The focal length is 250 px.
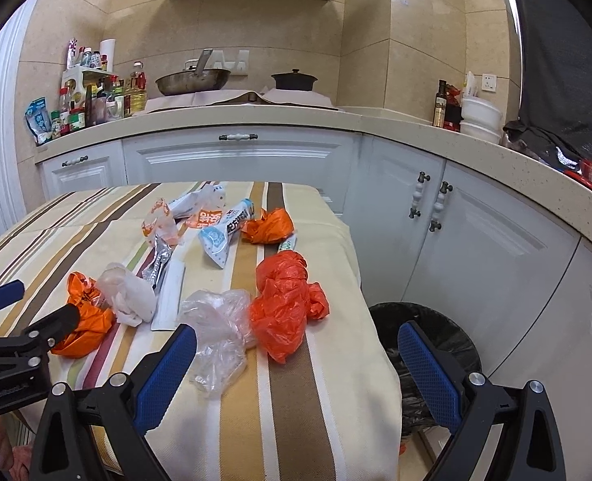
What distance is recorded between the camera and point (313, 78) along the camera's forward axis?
0.91 meters

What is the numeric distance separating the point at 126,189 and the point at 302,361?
564 millimetres

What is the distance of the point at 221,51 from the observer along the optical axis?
0.91 m

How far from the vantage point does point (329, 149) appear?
0.81 m

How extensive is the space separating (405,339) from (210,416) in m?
0.12

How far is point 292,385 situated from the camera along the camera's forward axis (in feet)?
0.47

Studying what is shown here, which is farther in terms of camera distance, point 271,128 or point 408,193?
point 271,128

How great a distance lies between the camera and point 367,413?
124mm

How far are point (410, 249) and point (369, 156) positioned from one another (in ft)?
1.15

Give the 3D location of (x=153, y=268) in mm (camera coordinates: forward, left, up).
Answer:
(216, 140, -25)

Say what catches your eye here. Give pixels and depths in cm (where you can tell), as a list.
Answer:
- red-orange bag (287,305): 15.5 cm
- clear bag (220,330)
- small orange bag (268,225): 27.9 cm
- black-lined bin (445,331): 43.0 cm

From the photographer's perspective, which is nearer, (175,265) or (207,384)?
(207,384)

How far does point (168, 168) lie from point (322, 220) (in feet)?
1.95

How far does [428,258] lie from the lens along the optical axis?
54.6 centimetres

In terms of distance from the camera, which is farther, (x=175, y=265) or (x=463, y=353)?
(x=463, y=353)

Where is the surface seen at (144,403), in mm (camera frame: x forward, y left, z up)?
(56, 49, -51)

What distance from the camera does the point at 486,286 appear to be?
1.221ft

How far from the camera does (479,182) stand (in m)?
0.38
